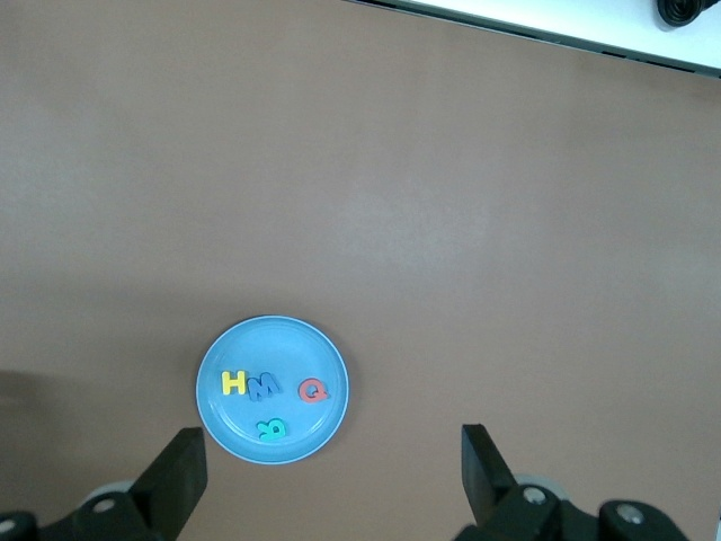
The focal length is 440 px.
The horizontal offset in the image from the tool tip to the blue plate at 269,344 is 11.0 centimeters left.
The forward offset of the blue plate at 269,344 from the gripper's fingertips along the tool axis is 41.4 centimeters.
